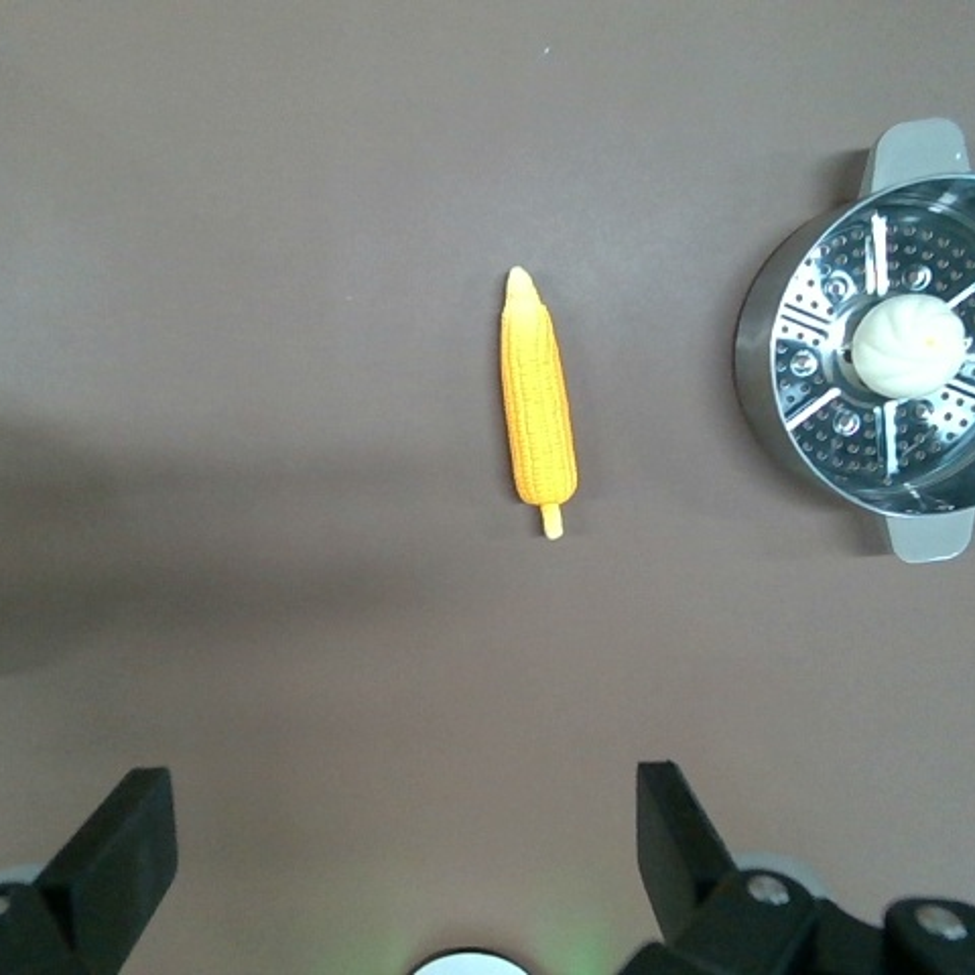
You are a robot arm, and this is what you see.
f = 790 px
Q: What's your best estimate of how long the corn @ (539, 421) is? (Unit: centimetres) Round it. Format: JSON
A: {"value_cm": 21}
Q: From the camera, how far is the corn @ (539, 421)? (Unit: centimetres) Round it. Format: JSON
A: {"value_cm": 59}
Q: Is the corn @ (539, 421)'s width under 10 centimetres? Format: JSON
A: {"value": true}
